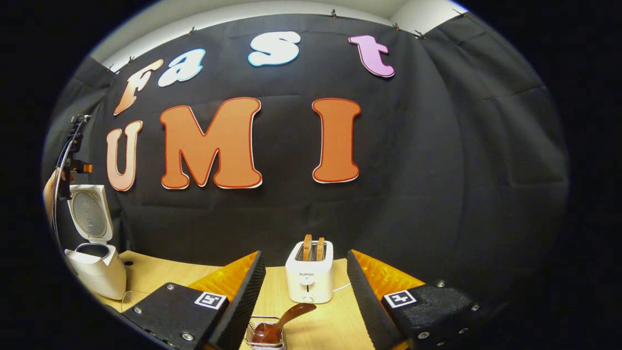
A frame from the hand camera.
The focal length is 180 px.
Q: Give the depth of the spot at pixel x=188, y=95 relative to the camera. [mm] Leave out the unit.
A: 386
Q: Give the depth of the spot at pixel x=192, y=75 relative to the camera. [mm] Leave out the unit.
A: 383
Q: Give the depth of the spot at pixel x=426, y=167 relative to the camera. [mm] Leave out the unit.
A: 516
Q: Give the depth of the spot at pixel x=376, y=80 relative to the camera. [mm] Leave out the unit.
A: 510
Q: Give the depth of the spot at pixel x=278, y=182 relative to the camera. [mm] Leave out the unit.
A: 474
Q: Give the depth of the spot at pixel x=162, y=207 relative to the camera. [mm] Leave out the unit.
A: 403
